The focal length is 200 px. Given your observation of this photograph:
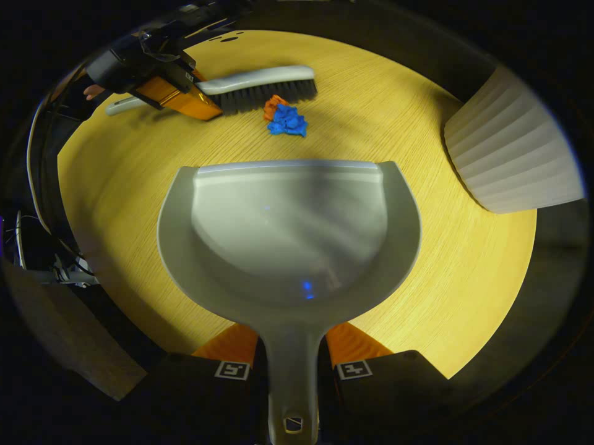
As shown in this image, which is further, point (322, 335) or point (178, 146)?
point (178, 146)

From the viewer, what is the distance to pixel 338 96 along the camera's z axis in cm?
22.2

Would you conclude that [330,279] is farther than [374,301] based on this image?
Yes

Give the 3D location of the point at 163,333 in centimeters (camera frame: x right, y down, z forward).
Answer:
(-16.1, 15.3, 16.3)

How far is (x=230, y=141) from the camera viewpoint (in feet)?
0.677

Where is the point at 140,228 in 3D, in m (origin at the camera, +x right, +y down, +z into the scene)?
(-0.192, 0.007, 0.187)

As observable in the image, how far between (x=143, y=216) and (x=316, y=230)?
0.679ft

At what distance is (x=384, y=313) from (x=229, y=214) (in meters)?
0.191

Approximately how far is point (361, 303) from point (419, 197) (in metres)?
0.153

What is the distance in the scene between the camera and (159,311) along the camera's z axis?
168mm

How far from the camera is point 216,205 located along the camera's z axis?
0.175 meters

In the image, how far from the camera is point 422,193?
19.5cm

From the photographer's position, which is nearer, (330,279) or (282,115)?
(330,279)

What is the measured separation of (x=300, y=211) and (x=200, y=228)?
3.70 inches

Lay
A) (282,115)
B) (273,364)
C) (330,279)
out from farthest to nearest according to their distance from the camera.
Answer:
(282,115)
(330,279)
(273,364)

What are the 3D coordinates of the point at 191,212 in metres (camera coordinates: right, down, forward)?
(-0.100, -0.011, 0.169)

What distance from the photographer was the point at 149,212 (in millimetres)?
190

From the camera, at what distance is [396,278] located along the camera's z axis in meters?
0.122

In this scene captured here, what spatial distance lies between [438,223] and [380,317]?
0.136 m

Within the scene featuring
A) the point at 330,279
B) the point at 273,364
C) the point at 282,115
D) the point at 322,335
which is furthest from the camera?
the point at 282,115

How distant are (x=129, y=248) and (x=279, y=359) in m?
0.233

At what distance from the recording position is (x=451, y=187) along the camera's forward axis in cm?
19.6

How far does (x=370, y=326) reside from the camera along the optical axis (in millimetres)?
168
